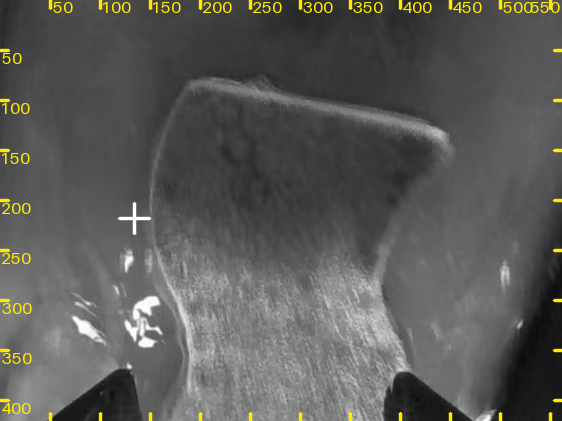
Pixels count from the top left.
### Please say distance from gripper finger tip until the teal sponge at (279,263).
That's about 50mm.

